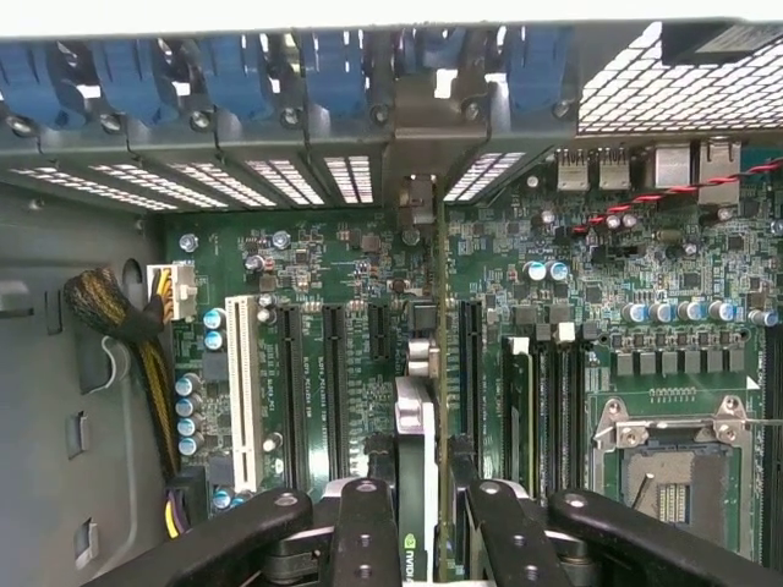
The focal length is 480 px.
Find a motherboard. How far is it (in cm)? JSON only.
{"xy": [607, 361], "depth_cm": 22.2}
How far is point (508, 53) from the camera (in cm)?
9.6
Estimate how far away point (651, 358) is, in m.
0.216
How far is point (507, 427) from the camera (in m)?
0.221
